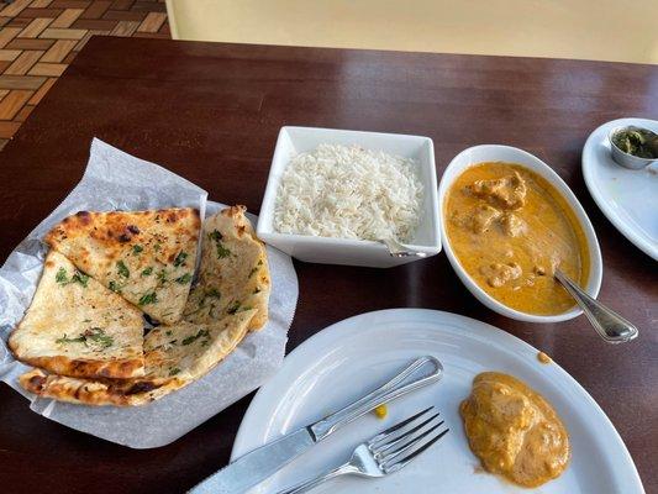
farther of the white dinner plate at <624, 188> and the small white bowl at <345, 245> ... The white dinner plate
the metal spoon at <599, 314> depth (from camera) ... 51.0 cm
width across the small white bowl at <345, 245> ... 15.0 cm
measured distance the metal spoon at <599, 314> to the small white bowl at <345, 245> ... 20.5 cm
